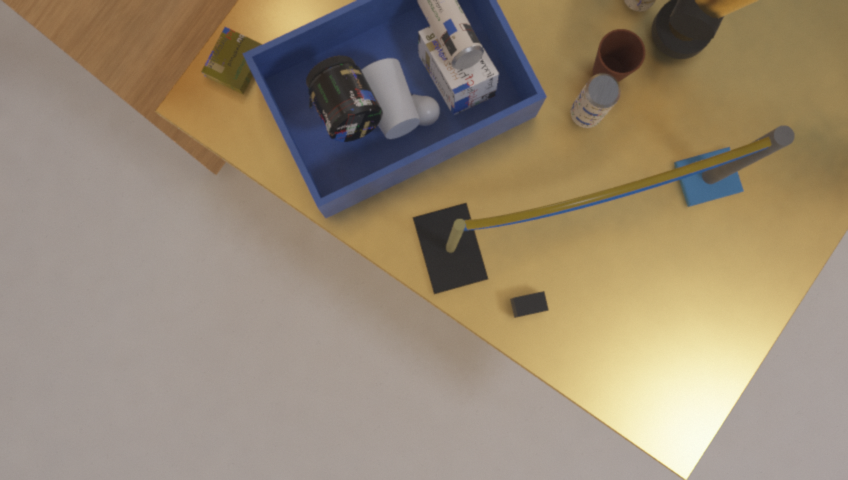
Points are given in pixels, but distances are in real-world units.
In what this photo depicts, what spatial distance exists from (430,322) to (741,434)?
81.5 cm

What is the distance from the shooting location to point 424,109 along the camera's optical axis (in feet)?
4.567

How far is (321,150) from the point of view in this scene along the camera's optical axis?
56.33 inches

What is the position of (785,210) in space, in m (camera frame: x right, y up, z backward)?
(0.585, 0.048, -1.431)

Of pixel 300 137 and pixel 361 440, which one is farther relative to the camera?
pixel 361 440

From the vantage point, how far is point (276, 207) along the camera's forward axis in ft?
7.332

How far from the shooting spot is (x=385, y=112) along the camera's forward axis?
1334mm

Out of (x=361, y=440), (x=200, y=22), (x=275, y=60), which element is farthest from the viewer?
(x=361, y=440)

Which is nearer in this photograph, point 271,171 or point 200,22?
point 271,171

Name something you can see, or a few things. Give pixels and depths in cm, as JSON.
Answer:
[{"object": "jar", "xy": [343, 99], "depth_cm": 126.2}]

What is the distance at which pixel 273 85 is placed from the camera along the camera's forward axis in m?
1.442

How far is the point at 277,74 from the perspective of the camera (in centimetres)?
144.4

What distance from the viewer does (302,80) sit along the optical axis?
144.3cm

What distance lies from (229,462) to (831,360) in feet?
4.961

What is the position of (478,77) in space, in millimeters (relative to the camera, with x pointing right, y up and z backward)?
(82, 246, -1339)

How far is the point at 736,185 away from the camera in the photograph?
141.9cm

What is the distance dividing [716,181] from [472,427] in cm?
102.0

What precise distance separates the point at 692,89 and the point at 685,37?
0.295 ft
